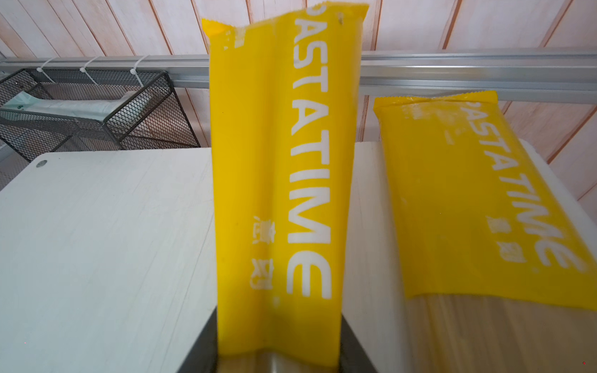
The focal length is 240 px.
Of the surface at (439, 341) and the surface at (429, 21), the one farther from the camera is the surface at (429, 21).
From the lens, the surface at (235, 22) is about 11 inches away.
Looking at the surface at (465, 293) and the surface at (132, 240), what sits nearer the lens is the surface at (465, 293).
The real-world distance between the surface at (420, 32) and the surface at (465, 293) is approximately 9 inches.
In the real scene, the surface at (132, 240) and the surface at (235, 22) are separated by 10 inches, point to point.
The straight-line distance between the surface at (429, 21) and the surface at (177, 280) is 12 inches.
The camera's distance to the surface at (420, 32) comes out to 10 inches.
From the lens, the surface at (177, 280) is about 6 inches away.
